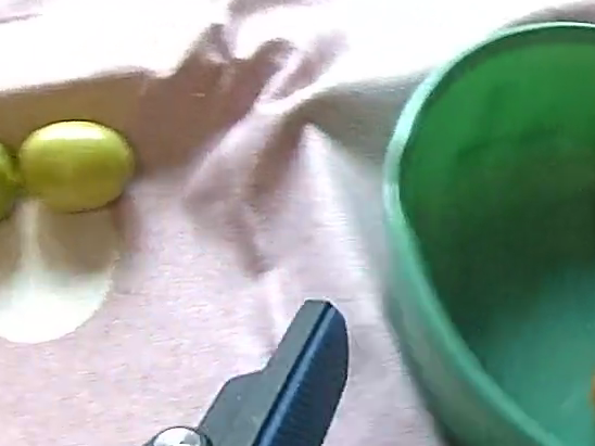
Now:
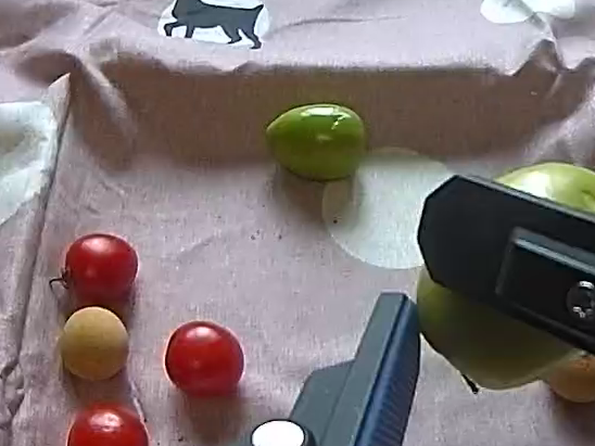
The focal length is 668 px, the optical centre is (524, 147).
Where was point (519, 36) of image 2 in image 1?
[192, 20]
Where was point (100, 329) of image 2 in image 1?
out of view
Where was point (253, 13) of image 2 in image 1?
out of view
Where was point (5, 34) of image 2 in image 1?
out of view
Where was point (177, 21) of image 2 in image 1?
out of view
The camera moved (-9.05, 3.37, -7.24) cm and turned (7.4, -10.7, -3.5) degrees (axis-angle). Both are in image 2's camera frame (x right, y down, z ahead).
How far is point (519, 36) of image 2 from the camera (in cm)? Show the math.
Same point in image 1: (192, 20)
Lens distortion: too large to triangulate
Estimated depth ≈ 36.9 cm
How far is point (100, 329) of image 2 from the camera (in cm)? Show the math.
Same point in image 1: out of view, so can't triangulate
Estimated depth ≈ 19.5 cm
